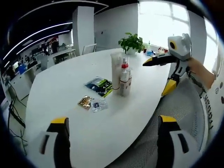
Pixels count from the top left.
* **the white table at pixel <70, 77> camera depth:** 48.5 centimeters
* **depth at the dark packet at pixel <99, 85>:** 39.6 centimeters
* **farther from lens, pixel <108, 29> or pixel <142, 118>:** pixel <108, 29>
